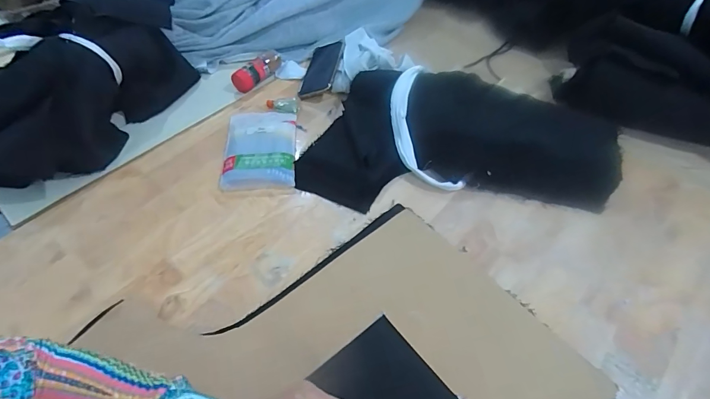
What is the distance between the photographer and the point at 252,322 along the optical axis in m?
0.436

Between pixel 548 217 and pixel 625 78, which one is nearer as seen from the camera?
pixel 548 217

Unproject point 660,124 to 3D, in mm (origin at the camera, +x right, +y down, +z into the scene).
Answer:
(525, -128, 649)

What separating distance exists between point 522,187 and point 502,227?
7.2cm

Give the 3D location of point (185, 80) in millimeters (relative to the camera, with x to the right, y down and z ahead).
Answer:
(-329, -231, 736)

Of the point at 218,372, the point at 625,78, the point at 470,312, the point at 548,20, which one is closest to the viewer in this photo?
the point at 218,372

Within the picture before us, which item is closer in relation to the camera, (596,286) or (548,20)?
(596,286)

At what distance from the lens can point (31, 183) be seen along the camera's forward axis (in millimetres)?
599

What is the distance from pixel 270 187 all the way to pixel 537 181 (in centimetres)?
39.5

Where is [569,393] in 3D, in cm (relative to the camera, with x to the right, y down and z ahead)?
(21.6, 19.5, 38.1)

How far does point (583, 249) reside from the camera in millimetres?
503

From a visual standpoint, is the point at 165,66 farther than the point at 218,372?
Yes

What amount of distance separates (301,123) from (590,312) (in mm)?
511

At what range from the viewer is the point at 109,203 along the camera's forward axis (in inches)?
22.57

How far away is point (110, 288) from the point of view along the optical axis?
1.587ft

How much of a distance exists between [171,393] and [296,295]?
0.542 feet

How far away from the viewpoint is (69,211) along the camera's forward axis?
563mm

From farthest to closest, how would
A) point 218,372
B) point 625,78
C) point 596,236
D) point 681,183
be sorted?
point 625,78 > point 681,183 > point 596,236 > point 218,372

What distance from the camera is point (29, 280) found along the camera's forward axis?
1.635 feet

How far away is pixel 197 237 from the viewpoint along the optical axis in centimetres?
52.8

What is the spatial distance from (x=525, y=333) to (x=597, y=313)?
10.3 centimetres

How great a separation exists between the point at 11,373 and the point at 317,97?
0.569 m

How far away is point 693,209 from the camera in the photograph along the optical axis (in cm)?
54.4
